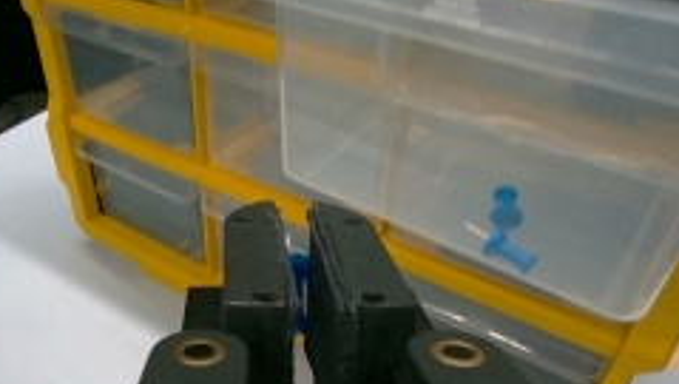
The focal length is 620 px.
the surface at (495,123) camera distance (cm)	15.9
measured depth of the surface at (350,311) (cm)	7.9
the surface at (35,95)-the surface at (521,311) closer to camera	surface at (521,311)
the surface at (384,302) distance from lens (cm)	7.9
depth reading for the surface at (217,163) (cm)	37.1
